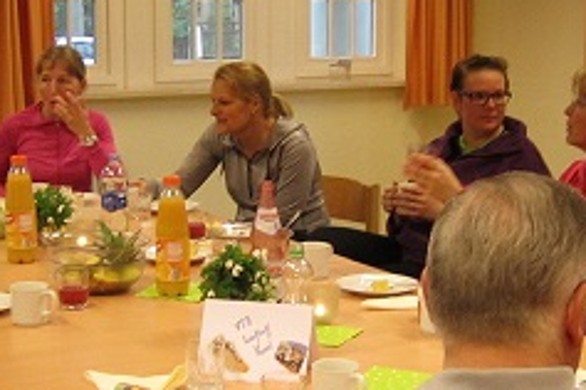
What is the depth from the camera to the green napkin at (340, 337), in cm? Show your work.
Edge pixels: (314, 334), (360, 334)
True span across the line of sight ≈ 10.4 cm
Span in the image = 360 - 314 = 46 px
Focal length ≈ 1300 px
Distance = focal length * true span / span in the image = 1300 * 10.4 / 46 = 293.9 cm
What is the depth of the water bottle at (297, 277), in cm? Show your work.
Edge pixels: (298, 242), (294, 303)
True span across the line of sight ≈ 14.7 cm
Span in the image = sqrt((298 - 294)^2 + (303 - 242)^2) = 61 px
Distance = focal length * true span / span in the image = 1300 * 14.7 / 61 = 313.3 cm
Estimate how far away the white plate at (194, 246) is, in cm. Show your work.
Edge pixels: (145, 249), (211, 253)
True span across the line of sight ≈ 19.6 cm
Span in the image = sqrt((211 - 145)^2 + (253 - 249)^2) = 66 px
Distance = focal length * true span / span in the image = 1300 * 19.6 / 66 = 386.1 cm
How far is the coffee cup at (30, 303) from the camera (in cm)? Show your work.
Edge pixels: (9, 303), (56, 303)
True span across the line of sight ≈ 11.1 cm
Span in the image = 56 - 9 = 47 px
Distance = focal length * true span / span in the image = 1300 * 11.1 / 47 = 307.0 cm
